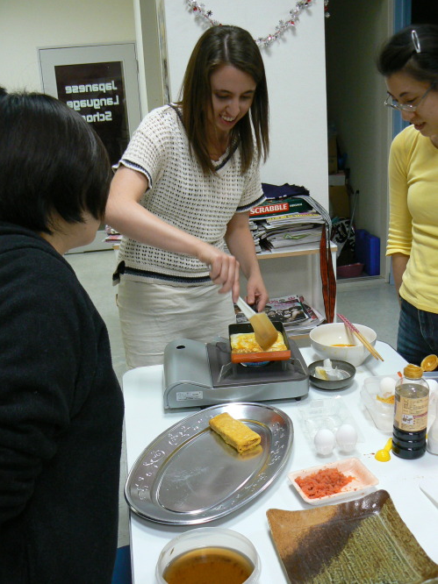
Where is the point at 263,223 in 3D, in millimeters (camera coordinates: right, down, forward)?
(221, -340, 2600)

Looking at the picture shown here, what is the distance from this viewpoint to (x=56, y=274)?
0.67 m

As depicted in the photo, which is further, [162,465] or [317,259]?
[317,259]

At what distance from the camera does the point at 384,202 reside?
4125mm

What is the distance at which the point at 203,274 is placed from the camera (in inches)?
62.9

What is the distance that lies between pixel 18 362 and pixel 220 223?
41.9 inches

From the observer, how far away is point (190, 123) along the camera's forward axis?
147 centimetres

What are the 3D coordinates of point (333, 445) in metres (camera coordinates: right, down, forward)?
(0.23, 0.31, 1.07)

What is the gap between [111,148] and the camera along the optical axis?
18.8 ft

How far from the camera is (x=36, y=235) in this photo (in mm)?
708

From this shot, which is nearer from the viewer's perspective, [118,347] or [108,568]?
[108,568]

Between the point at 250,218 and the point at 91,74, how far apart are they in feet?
12.0

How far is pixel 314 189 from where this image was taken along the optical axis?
2787 millimetres

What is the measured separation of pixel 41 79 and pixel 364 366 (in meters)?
5.09

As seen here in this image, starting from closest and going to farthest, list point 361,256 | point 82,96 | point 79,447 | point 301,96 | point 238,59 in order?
point 79,447 → point 238,59 → point 301,96 → point 361,256 → point 82,96

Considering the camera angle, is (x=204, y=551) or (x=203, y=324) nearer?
(x=204, y=551)

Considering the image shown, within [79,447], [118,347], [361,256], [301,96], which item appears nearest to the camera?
[79,447]

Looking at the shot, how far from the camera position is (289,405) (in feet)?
4.12

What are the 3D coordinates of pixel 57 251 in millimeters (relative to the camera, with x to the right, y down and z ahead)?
(-236, -60, 772)

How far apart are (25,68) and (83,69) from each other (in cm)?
57

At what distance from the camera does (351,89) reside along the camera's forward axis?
4531mm

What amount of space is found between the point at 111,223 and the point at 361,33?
3.63 metres

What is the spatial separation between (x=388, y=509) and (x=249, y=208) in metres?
1.10
